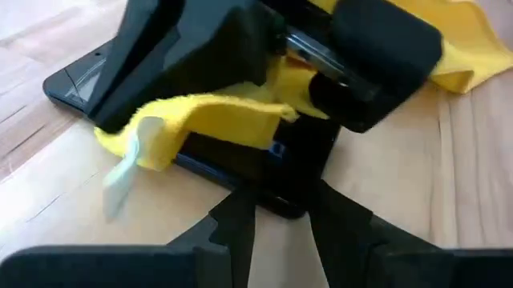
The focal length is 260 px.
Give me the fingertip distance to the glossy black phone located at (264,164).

Around 1.7 cm

